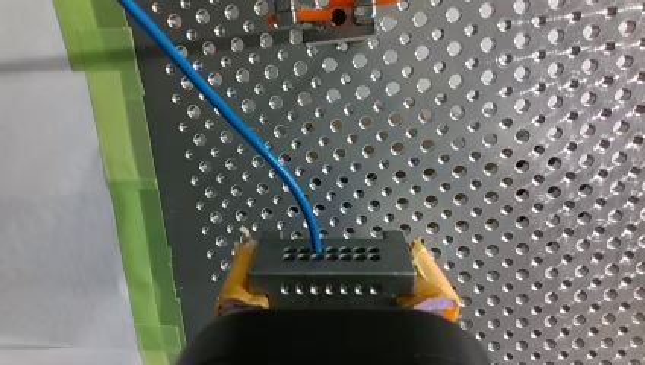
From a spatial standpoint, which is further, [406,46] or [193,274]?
[193,274]

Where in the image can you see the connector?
(332, 259)

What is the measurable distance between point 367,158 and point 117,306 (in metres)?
0.247

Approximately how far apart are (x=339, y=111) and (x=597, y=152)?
0.170 m

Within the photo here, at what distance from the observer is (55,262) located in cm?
39.0

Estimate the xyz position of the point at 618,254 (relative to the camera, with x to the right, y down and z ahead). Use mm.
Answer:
(203, 41, 318)

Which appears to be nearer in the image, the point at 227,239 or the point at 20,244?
the point at 227,239

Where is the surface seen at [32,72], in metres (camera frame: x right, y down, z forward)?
(-0.212, -0.089, 0.333)

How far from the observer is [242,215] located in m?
0.349

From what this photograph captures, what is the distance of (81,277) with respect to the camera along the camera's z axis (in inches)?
15.31

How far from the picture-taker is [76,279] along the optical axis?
39.1 centimetres

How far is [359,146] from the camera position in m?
0.317

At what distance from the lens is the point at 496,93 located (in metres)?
0.295

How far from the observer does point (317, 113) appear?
12.46 inches

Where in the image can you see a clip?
[323, 15]

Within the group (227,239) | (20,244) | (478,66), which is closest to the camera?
(478,66)

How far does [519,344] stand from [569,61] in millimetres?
209

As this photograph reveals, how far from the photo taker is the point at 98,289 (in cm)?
38.9

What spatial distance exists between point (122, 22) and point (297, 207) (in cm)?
17.4

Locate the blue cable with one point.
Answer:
[231, 117]
